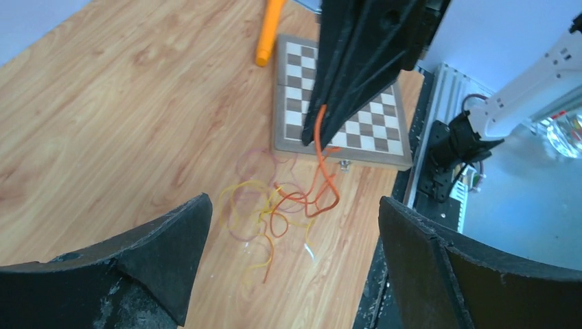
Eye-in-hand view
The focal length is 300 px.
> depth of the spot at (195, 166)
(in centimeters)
Roughly 50.7 cm
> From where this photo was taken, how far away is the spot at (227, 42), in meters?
Roughly 0.631 m
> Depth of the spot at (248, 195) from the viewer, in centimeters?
Roughly 51.3 cm
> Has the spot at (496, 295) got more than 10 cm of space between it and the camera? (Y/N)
N
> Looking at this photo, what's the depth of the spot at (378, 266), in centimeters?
Roughly 53.1 cm
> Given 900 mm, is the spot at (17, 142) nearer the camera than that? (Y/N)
Y
